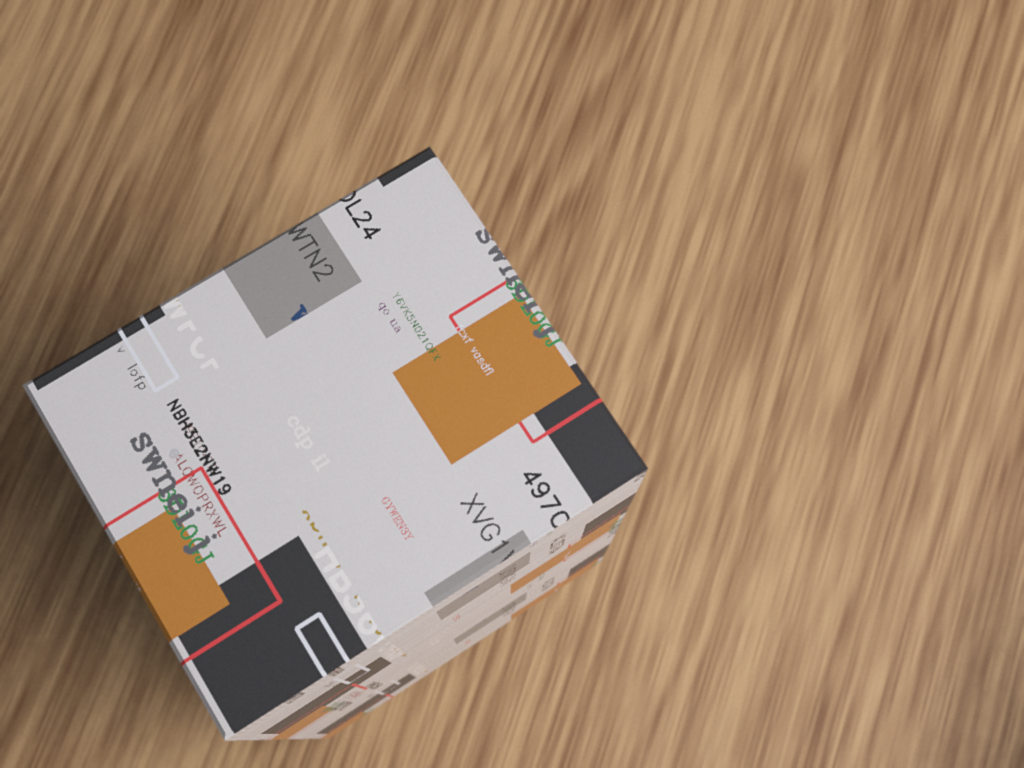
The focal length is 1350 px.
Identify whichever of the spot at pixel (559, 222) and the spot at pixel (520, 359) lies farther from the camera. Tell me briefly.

The spot at pixel (559, 222).

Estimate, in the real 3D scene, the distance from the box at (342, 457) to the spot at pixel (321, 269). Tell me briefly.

1.3 in or so.

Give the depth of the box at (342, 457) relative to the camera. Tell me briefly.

Approximately 8.7 in.

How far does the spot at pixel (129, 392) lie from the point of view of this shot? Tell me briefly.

Looks like 8.8 in.

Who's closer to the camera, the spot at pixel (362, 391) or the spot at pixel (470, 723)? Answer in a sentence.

The spot at pixel (362, 391) is closer.

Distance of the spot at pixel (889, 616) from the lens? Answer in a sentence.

It's 13.4 in away.

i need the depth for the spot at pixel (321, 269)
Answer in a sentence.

I'd say 9.1 in.

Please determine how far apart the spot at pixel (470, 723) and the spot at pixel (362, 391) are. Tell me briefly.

~5.4 in

